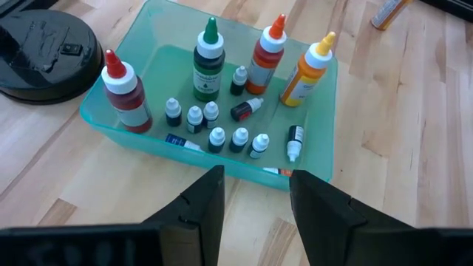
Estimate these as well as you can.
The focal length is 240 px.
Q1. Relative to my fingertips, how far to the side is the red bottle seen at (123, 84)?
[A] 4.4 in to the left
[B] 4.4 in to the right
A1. A

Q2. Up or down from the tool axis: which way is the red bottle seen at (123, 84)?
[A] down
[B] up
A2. B

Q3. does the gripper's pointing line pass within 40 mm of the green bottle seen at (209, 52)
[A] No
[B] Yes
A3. A

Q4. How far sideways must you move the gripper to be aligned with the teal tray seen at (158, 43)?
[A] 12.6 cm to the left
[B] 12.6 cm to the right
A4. A

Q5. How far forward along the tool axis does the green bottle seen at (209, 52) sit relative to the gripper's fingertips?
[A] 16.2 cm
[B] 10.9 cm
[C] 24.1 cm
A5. A

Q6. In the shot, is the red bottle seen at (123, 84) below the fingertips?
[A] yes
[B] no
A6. B

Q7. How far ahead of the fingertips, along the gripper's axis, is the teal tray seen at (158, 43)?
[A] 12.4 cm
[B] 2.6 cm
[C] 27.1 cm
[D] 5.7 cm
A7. C

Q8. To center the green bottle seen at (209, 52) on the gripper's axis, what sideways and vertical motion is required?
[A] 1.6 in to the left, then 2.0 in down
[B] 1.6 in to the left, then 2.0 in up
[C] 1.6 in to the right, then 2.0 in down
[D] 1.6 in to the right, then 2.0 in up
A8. B

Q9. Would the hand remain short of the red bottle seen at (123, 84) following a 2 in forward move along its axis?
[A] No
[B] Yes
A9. B

